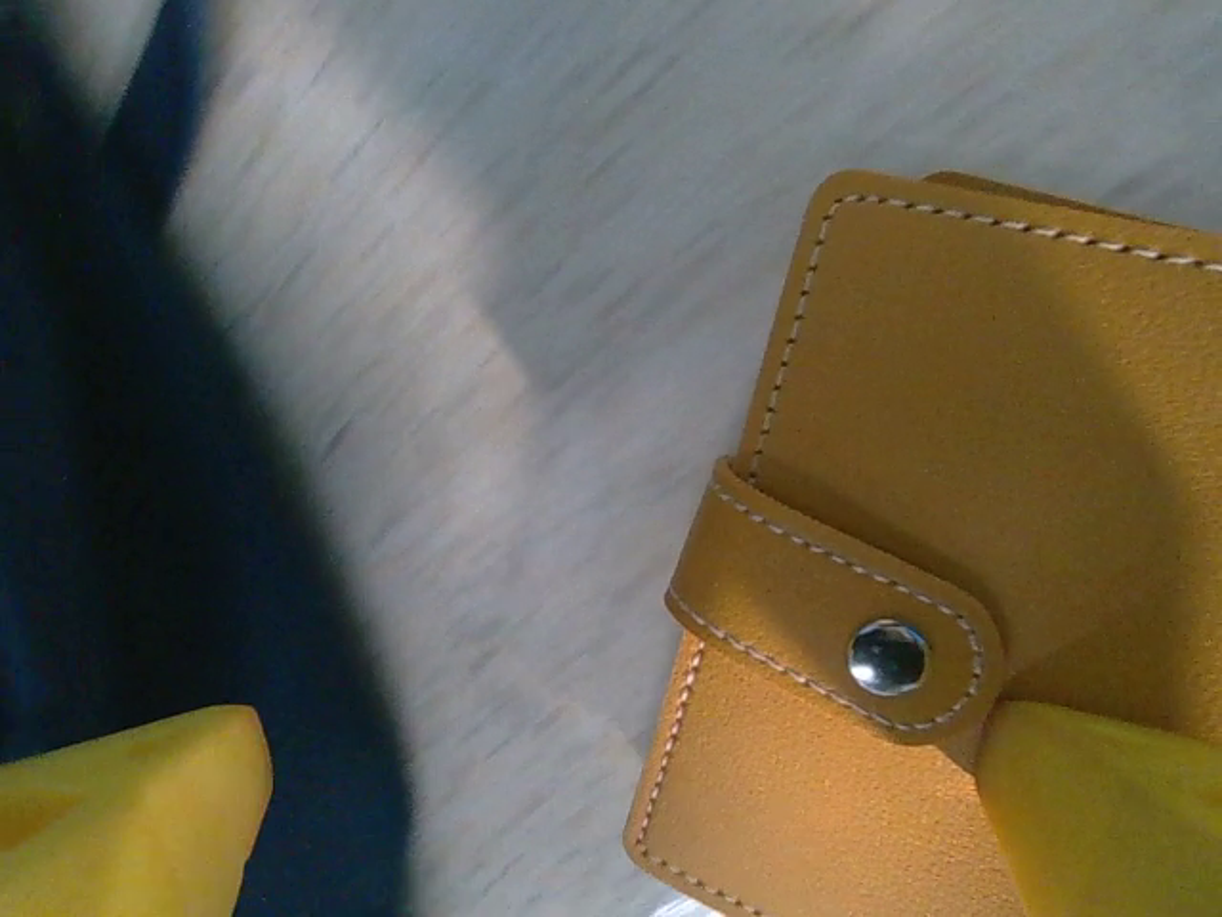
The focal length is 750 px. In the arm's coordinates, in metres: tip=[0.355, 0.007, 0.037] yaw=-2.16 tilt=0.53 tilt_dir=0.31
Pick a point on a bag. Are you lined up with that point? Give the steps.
Bag: pixel (961, 516)
Where the gripper would land: (677, 685)
Gap right in the picture ≈ 0.036 m
Gap up in the picture ≈ 0.029 m
Picture right, in the arm's axes = (cos(yaw), sin(yaw)) = (cos(-2.16), sin(-2.16)) = (-0.556, -0.831)
Picture up, in the arm's axes = (-sin(yaw), cos(yaw)) = (0.831, -0.556)
Move = gap right · picture right + gap up · picture up = 0.036 · (-0.556, -0.831) + 0.029 · (0.831, -0.556) = (0.004, -0.046) m
Target = tip + move = (0.355, 0.007) + (0.004, -0.046) = (0.359, -0.039) m
Length of the move = √(0.004² + (-0.046)²) = 0.046 m
Lined up (within 0.02 m)? 0.046 ≥ 0.02, so no
